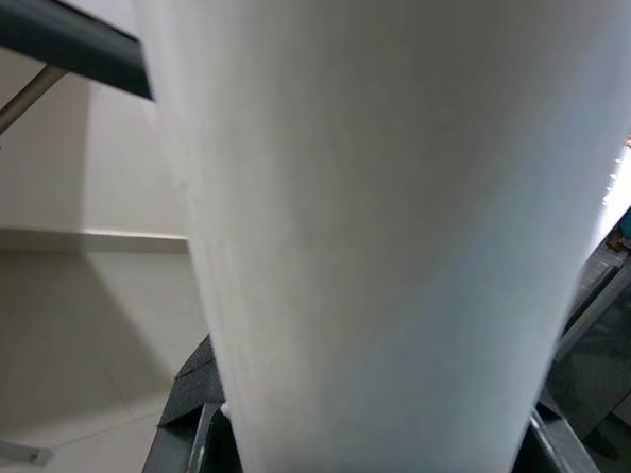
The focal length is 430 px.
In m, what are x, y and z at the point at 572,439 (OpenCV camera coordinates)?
(0.038, 0.030, 0.064)

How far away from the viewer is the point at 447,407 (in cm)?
4.9

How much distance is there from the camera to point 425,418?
1.95 inches

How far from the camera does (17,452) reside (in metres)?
0.783

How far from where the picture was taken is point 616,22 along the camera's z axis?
1.50 inches

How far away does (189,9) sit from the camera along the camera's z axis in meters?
0.041

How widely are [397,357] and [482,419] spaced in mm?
16

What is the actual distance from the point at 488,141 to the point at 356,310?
2.0cm

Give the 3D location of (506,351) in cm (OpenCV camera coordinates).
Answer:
(2.1, 1.3, 4.8)

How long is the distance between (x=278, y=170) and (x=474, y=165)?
18 millimetres

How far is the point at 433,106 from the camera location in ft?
0.123

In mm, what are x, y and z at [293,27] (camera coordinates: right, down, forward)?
(-2, -18, 37)

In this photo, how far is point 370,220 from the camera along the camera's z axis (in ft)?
0.135

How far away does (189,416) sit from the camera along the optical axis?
0.071 meters

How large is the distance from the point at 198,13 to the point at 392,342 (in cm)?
3.7

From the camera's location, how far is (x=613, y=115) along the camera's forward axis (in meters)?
0.042

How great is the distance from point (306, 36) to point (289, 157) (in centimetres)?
1.1

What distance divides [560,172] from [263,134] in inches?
1.12
